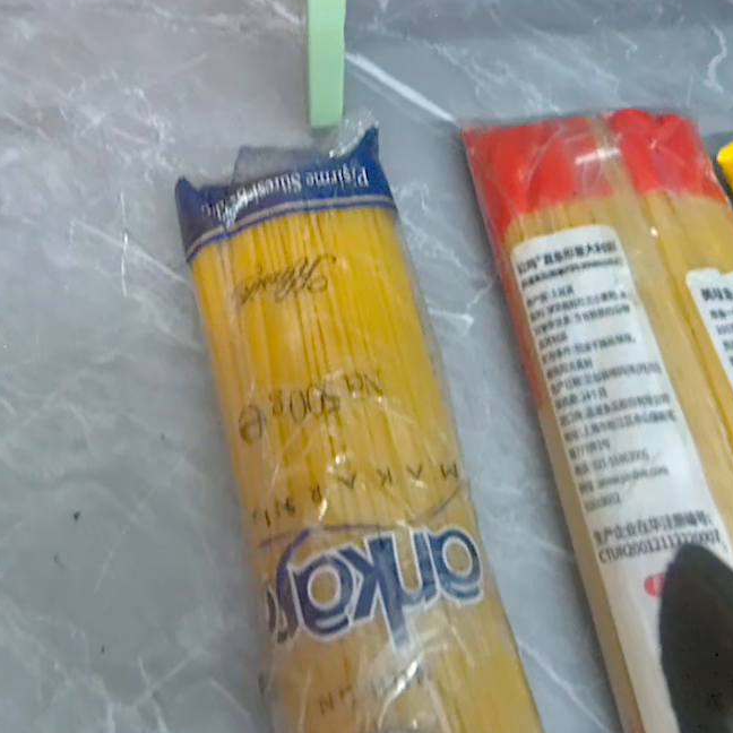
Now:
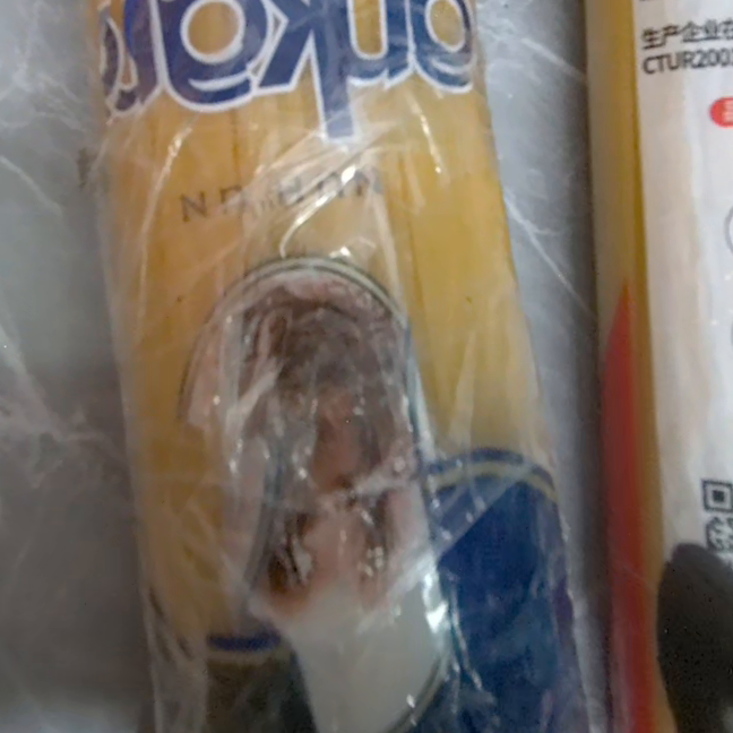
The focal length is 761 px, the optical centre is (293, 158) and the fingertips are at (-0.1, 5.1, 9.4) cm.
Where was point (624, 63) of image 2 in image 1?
[589, 555]
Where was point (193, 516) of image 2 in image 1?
out of view
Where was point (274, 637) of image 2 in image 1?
out of view
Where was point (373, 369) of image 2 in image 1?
out of view
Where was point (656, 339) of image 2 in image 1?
out of view
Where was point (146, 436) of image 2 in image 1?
out of view
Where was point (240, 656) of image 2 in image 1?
out of view
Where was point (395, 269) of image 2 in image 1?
out of view
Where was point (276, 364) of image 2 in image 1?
out of view
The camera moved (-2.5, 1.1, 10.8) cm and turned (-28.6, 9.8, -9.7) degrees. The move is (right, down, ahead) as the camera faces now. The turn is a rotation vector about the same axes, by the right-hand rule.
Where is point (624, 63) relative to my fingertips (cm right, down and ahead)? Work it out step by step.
Same point in image 1: (589, 555)
Lens distortion: small
Corrected for the turn = (589, 555) rotated by (28.6, -9.8, 9.7) degrees = (390, 164)
Disparity in x = 390 - 624 = -234 px
Pixels from centre = 390 - 293 = 97 px
Depth = (focal length * move right - pixels from centre * move ahead) / disparity = (761 * (-2.5) - 97 * 10.8) / (-234) = (-1902.5 - 1047.6) / (-234) = -2950.1 / (-234) = 12.6 cm
Right of the camera = (x - centre x) * depth / focal length = (624 - 293) * 12.6 / 761 = 5.5 cm
Down from the camera = (y - centre y) * depth / focal length = (63 - 158) * 12.6 / 761 = -1.6 cm
From the fingertips = (right, down, depth) - fingertips = (5.5, -1.6, 12.6) - (-0.1, 5.1, 9.4) = (5.6, -6.7, 3.2) cm
Is that point where the fingertips would close? no
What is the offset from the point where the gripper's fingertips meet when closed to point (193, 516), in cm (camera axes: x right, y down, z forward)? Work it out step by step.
Same point in image 1: out of view, so can't triangulate
Estimated depth ~ 9.8 cm
Right of the camera ~ -1.3 cm
Down from the camera ~ 4.3 cm
From the fingertips = (right, down, depth) - fingertips = (-1.3, 4.3, 9.8) - (-0.1, 5.1, 9.4) = (-1.2, -0.8, 0.4) cm
Is that point where the fingertips would close? maybe
